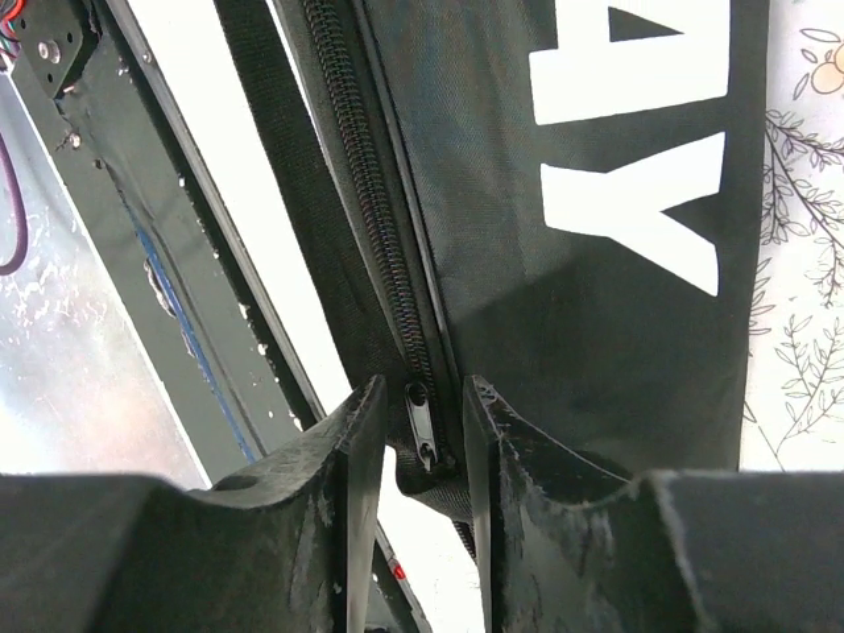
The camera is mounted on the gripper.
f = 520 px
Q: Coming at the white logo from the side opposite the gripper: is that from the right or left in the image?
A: right
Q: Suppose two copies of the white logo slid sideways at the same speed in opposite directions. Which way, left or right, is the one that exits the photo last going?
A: left
